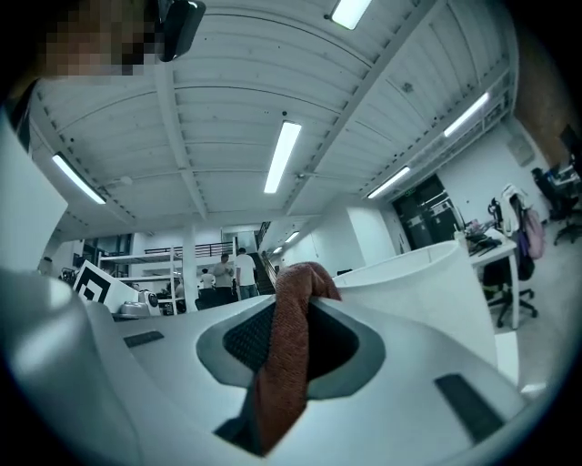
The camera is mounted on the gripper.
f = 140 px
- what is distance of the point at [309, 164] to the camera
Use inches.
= 92.6
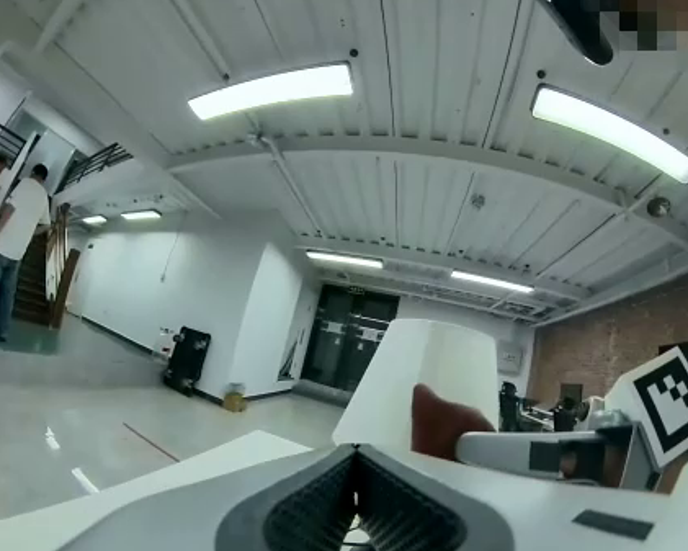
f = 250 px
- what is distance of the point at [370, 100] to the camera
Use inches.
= 70.0
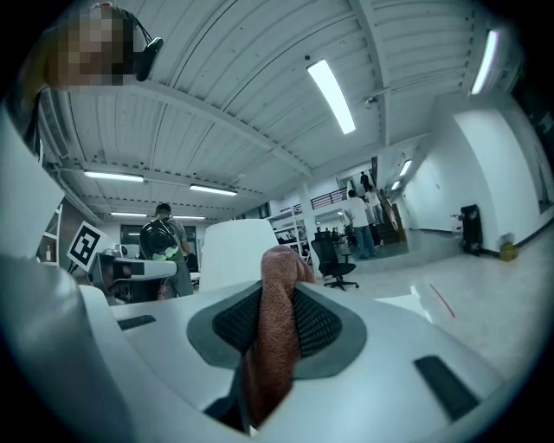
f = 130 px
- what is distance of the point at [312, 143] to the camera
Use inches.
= 96.4
